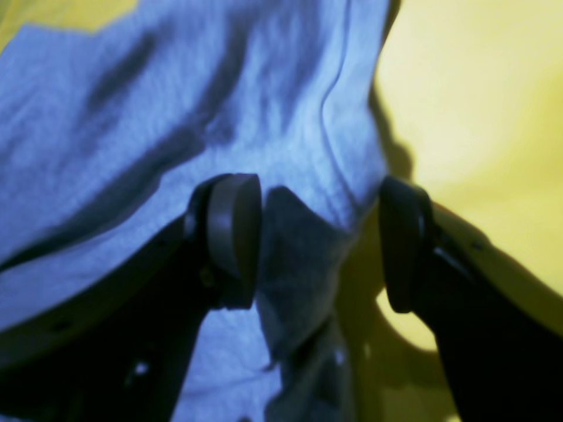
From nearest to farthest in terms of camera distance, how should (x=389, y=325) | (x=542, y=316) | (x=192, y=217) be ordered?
(x=542, y=316)
(x=192, y=217)
(x=389, y=325)

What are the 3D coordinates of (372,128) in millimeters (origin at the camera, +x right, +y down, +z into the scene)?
(36, -32, 122)

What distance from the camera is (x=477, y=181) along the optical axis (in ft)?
0.366

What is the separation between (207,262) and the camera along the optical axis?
91mm

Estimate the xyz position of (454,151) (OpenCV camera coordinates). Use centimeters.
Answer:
(6.7, -2.3, 11.8)

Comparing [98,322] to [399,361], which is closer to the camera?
[98,322]

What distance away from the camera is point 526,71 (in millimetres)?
108

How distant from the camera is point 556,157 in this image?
0.099 metres

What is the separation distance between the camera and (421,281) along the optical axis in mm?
82

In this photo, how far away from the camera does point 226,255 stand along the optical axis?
8.9 centimetres

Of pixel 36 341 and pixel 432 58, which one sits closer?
pixel 36 341

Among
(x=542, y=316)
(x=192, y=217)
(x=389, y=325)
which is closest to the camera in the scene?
(x=542, y=316)

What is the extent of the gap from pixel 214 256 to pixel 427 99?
0.103m

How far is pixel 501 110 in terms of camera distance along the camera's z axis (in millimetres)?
110

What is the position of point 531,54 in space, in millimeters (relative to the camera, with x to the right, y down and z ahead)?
(91, -57, 108)

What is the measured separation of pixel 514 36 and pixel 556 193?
0.062 m

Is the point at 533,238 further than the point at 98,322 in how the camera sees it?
Yes

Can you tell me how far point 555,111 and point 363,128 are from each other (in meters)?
0.066

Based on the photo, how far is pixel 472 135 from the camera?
115mm

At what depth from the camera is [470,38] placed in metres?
0.120

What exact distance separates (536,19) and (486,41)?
1.7 centimetres

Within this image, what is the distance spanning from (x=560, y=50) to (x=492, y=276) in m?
0.099
